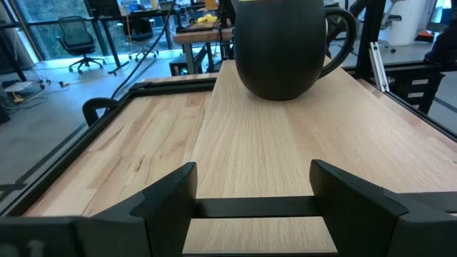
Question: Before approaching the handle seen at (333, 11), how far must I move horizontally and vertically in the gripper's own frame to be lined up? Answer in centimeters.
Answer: Right: 10.5 cm, then up: 9.4 cm

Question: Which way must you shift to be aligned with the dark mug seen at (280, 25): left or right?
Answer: Right

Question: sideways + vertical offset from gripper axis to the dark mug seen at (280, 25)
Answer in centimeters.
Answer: Right: 3.8 cm, then up: 7.6 cm

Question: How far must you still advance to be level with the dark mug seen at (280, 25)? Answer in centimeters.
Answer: Around 15.2 cm

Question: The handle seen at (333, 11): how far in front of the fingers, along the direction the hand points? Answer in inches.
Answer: Around 7.5 in

